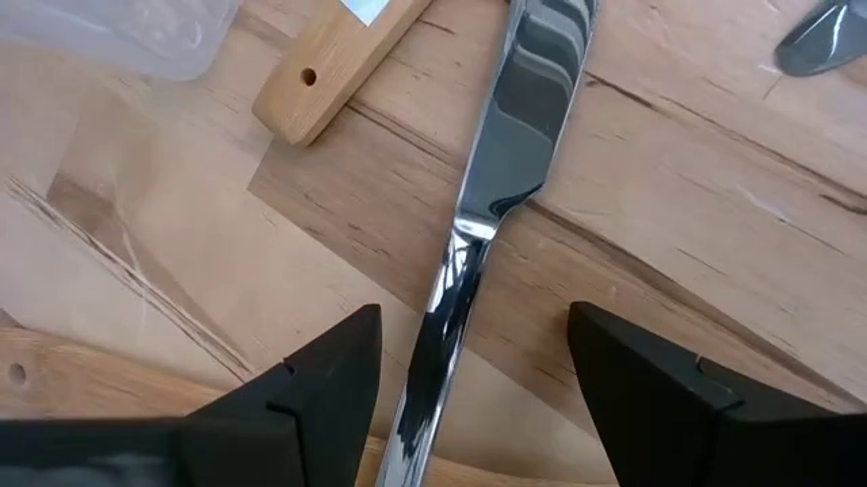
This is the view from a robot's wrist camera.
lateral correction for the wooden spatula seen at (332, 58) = Left 4 cm
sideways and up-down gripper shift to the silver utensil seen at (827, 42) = Right 7 cm / up 6 cm
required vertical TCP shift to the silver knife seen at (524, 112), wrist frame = Up 5 cm
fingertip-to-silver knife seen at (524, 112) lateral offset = Right 1 cm
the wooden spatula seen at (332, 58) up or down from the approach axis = Up
